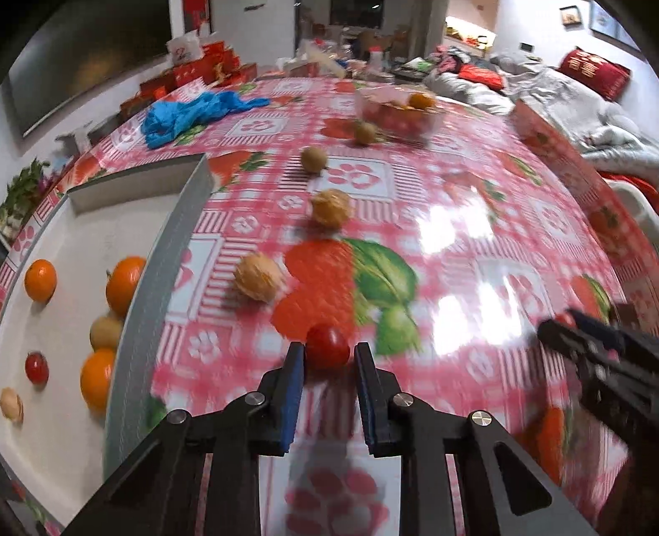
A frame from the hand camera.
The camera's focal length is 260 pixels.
Q: Would the small glossy red tomato near (327, 347) be more than 6.2 inches from the camera in this shot? Answer yes or no.
A: No.
Q: Would pixel (465, 221) be more than 20 inches from the camera in this shot? Answer yes or no.
A: No.
Q: Would the tray near (159, 265) be more than 2.2 inches from the camera in this shot? Answer yes or no.
A: Yes.
Q: Would pixel (345, 446) be more than 7 inches from the camera in this shot? Answer yes or no.
A: No.
Q: Would pixel (439, 287) be more than 4 inches from the camera in this shot? Answer yes or no.
A: Yes.
Q: Would pixel (122, 213) be more than 5 inches from the camera in this shot? Answer yes or no.
A: Yes.
